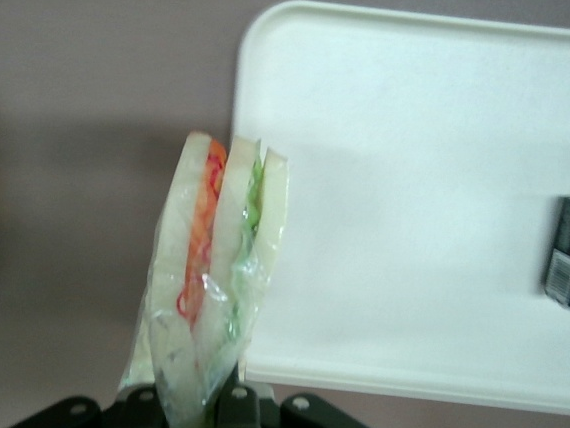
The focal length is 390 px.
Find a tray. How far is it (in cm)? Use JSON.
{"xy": [420, 126], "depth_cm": 25.8}
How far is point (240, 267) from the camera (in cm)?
13.9
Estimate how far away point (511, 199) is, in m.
0.268
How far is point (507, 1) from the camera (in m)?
0.237
